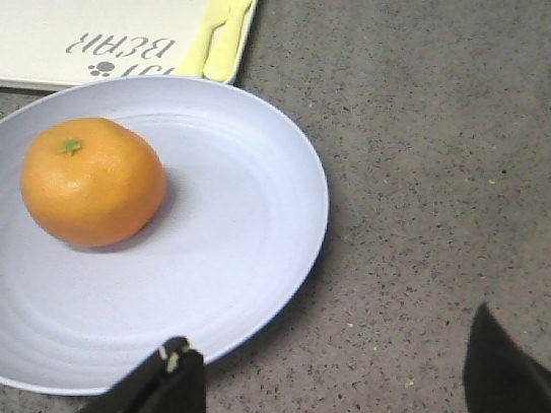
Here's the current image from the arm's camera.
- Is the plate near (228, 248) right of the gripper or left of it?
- Left.
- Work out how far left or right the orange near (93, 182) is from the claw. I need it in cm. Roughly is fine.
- Left: 12 cm.
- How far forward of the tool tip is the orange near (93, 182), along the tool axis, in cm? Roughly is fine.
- About 15 cm.
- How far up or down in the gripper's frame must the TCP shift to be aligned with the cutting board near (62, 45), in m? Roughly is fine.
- Up: 0.07 m.
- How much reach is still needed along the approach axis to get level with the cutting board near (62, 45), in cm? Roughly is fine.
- About 34 cm.
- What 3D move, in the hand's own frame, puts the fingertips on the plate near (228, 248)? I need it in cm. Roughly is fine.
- Left: 6 cm, then down: 4 cm, then forward: 18 cm.
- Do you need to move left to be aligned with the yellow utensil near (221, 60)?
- Yes.
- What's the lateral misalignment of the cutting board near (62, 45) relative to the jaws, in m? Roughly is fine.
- Left: 0.22 m.
